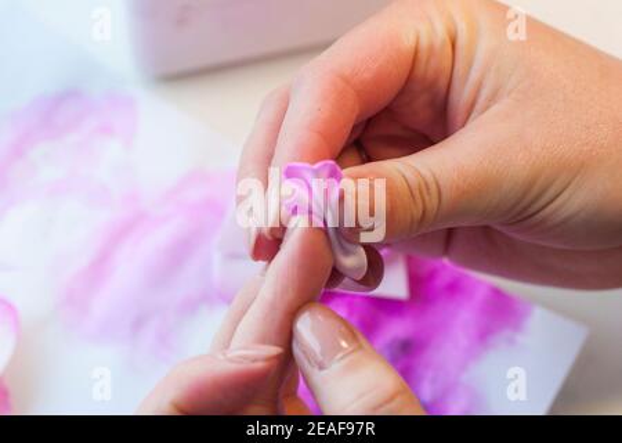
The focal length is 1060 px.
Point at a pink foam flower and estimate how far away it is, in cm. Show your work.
Position in the image: (324, 211)
Edges: (299, 164), (360, 278)
Size in pixels = sqrt((360 - 299)^2 + (278 - 164)^2) = 129 px
Physical size ≈ 3.3 cm
Distance from the camera = focal length * physical size / size in pixels = 1060 * 3.3 / 129 = 27.1 cm
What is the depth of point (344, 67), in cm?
31.8
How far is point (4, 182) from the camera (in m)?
0.39
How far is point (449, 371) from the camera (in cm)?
35.6
